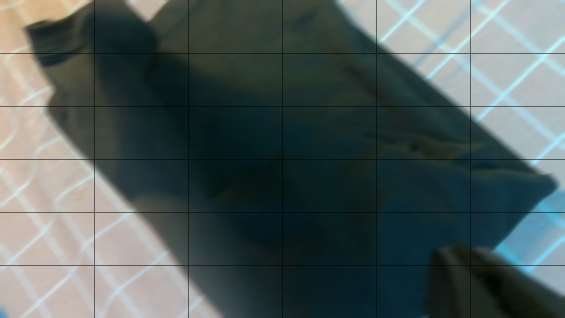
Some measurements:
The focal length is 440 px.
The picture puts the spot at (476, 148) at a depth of 11 in.
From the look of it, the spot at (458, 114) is 12 in from the camera.
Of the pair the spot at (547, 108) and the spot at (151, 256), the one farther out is the spot at (151, 256).
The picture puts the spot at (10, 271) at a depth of 16 in.
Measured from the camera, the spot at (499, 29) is 13 in away.
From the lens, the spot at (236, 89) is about 14 in away.
